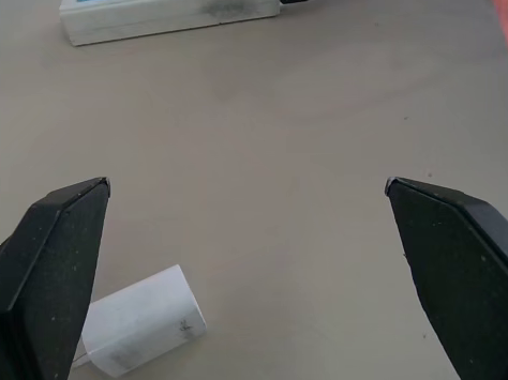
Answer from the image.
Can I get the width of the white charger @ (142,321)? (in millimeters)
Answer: 47 mm
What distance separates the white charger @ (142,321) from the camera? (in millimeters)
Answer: 167 mm
